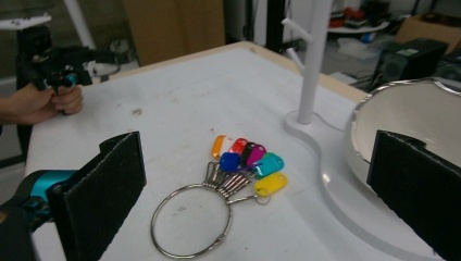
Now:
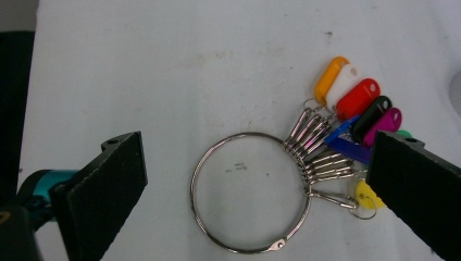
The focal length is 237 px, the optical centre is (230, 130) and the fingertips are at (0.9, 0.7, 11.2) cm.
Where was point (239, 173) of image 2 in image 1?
[182, 213]
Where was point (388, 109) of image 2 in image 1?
[254, 146]
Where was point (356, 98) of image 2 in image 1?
[235, 148]
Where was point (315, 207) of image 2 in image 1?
[236, 210]
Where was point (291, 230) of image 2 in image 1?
[226, 228]
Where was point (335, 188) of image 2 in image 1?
[244, 195]
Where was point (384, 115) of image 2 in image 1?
[253, 150]
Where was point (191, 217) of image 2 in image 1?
[156, 251]
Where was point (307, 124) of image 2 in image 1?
[214, 170]
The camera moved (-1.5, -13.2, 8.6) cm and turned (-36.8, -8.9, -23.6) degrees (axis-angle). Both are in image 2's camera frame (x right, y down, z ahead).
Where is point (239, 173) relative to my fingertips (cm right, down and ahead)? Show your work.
Same point in image 1: (182, 213)
Lens distortion: small
With the camera's turn undone = (182, 213) rotated by (36.8, 8.9, 23.6) degrees = (223, 41)
Shift in y = 41 - 173 = -132 px
Pixels from centre = 41 - 130 = -89 px
Depth = (focal length × move down - pixels from centre × move ahead) / shift = (237 × (-13.2) - (-89) × 8.6) / (-132) = (-3128.4 - (-765.4)) / (-132) = -2363 / (-132) = 17.9 cm
Right of the camera = (x - centre x) × depth / focal length = (239 - 230) × 17.9 / 237 = 0.7 cm
Down from the camera = (y - centre y) × depth / focal length = (173 - 130) × 17.9 / 237 = 3.2 cm
Offset = (right, down, depth) - fingertips = (0.7, 3.2, 17.9) - (0.9, 0.7, 11.2) = (-0.2, 2.5, 6.7) cm
Would closing now pinch that exact spot? no
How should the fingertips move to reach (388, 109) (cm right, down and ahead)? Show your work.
Same point in image 1: (254, 146)
Lens distortion: small
With the camera's turn undone = (254, 146) rotated by (36.8, 8.9, 23.6) degrees = (326, 0)
Shift in y = 0 - 109 = -109 px
Pixels from centre = 0 - 130 = -130 px
Depth = (focal length × move down - pixels from centre × move ahead) / shift = (237 × (-13.2) - (-130) × 8.6) / (-109) = (-3128.4 - (-1118)) / (-109) = -2010.4 / (-109) = 18.4 cm
Right of the camera = (x - centre x) × depth / focal length = (388 - 230) × 18.4 / 237 = 12.3 cm
Down from the camera = (y - centre y) × depth / focal length = (109 - 130) × 18.4 / 237 = -1.6 cm
Offset = (right, down, depth) - fingertips = (12.3, -1.6, 18.4) - (0.9, 0.7, 11.2) = (11.4, -2.3, 7.2) cm
Would closing now pinch that exact spot? no
